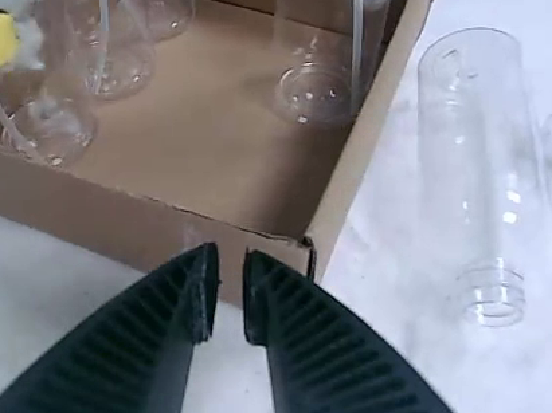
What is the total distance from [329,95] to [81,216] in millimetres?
131

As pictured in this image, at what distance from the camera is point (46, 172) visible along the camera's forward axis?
0.645 ft

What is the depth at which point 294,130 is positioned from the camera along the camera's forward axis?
0.28 m

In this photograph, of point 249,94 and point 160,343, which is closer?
point 160,343

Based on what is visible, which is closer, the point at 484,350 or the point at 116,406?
the point at 116,406

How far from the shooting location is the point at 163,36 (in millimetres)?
305

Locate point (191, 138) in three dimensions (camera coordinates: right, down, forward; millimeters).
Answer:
(-39, -31, 276)

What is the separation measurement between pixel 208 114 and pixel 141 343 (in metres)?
0.19

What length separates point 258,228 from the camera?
0.811ft

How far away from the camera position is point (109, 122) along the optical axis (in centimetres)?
27.9

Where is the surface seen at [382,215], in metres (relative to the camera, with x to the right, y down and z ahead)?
(0.043, 0.003, 0.249)

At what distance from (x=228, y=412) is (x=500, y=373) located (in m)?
0.09

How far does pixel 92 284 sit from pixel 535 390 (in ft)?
0.52

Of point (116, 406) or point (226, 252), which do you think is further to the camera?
point (226, 252)

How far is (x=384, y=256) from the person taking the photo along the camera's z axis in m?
0.24

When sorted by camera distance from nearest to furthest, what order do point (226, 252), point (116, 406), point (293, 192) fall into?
point (116, 406) < point (226, 252) < point (293, 192)

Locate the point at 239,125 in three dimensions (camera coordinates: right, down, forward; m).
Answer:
(-0.017, -0.038, 0.282)

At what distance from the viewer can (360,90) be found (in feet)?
0.91

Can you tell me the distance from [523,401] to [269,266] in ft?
0.40

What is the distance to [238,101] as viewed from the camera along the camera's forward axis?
0.29 meters

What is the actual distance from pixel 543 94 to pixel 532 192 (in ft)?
0.23

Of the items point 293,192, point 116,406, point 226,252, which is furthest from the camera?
point 293,192

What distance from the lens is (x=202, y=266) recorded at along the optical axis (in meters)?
0.13
